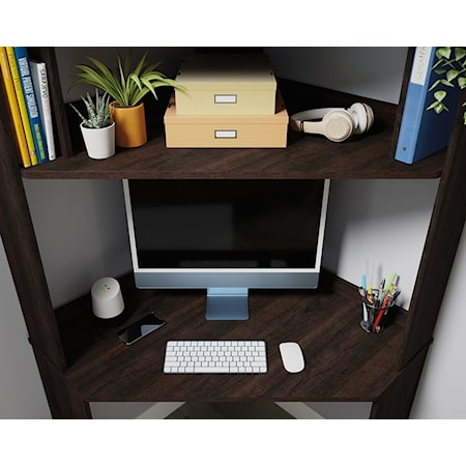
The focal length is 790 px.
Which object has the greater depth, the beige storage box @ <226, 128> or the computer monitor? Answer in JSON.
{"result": "computer monitor"}
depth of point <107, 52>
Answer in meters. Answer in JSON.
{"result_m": 2.28}
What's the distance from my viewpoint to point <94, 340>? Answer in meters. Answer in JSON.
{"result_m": 2.36}
